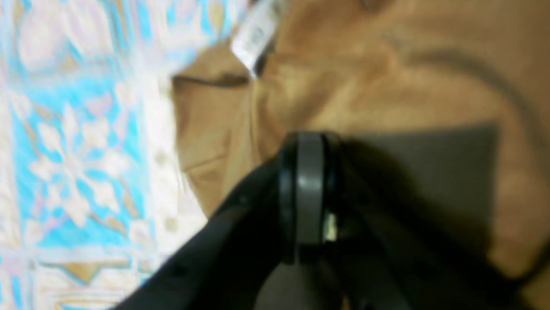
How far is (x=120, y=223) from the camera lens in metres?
0.17

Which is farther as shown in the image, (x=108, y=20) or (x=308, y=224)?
(x=108, y=20)

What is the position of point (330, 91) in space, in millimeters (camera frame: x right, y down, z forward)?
(23, -25, 123)

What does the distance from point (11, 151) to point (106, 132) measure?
6.7cm

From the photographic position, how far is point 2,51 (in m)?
0.20

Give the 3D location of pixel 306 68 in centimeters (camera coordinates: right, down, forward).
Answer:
(1.3, -3.5, 12.6)

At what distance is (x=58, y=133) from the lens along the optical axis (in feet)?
0.61

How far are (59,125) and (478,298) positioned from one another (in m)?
0.21

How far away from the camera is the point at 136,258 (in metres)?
0.17

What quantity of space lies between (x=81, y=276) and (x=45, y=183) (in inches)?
2.22

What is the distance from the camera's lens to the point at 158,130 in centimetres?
16.9

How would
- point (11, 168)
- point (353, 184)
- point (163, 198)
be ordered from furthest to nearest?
point (11, 168) → point (163, 198) → point (353, 184)

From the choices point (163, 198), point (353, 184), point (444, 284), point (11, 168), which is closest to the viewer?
point (444, 284)

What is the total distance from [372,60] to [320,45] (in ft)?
0.07

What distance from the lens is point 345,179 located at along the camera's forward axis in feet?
0.31

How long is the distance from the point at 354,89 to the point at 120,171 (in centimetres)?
13.0

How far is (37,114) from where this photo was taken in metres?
0.19

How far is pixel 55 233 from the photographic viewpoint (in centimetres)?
18.5

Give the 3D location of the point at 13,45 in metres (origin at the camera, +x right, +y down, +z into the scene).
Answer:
(-0.150, -0.063, 0.199)

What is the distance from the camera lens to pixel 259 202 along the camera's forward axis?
0.285 feet

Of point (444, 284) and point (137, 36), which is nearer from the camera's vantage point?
point (444, 284)

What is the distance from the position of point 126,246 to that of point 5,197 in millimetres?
86

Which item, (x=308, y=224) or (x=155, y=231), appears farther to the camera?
(x=155, y=231)
